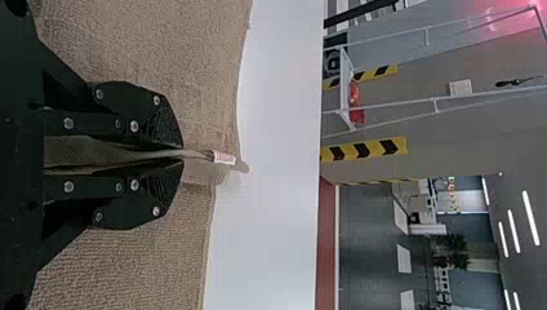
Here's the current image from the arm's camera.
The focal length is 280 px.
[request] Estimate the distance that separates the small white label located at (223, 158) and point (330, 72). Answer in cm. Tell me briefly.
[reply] The distance is about 240 centimetres.
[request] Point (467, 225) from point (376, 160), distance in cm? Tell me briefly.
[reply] The distance is about 1193 centimetres.
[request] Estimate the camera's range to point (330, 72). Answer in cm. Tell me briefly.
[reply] The depth is 246 centimetres.
